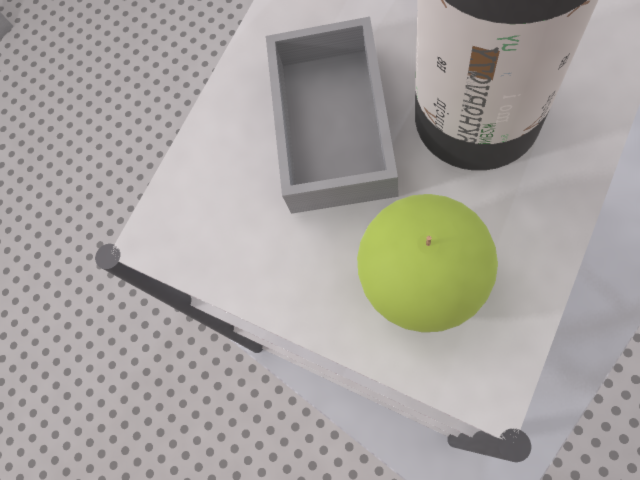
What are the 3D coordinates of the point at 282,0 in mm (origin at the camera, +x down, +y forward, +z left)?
(-191, 477, 30)

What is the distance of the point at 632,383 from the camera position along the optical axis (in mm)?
1535

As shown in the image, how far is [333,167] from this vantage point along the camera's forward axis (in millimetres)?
422

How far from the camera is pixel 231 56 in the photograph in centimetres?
46.7

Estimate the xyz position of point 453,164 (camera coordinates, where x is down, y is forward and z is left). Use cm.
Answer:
(-5.2, 41.1, -9.2)

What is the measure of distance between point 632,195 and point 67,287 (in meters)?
1.577

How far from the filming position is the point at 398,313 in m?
0.333

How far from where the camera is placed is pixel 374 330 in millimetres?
386

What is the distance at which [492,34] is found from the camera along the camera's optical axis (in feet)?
0.897

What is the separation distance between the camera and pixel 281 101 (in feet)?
1.348

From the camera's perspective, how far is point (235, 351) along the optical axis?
5.581 ft

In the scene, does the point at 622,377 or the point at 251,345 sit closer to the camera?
the point at 251,345

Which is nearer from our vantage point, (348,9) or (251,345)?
(348,9)

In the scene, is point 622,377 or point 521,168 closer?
point 521,168

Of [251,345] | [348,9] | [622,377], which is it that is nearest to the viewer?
[348,9]

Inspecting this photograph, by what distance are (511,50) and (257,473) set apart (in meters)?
1.511

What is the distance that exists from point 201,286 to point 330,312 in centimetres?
9.1

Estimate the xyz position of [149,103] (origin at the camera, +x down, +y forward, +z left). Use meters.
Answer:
(-0.456, 2.001, 0.570)

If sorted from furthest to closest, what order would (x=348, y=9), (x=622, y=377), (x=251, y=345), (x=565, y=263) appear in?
(x=622, y=377) > (x=251, y=345) > (x=348, y=9) > (x=565, y=263)

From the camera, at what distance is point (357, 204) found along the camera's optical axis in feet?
1.359

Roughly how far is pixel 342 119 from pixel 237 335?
0.378 metres

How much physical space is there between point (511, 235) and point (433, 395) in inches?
4.56

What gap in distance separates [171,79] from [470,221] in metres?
1.863
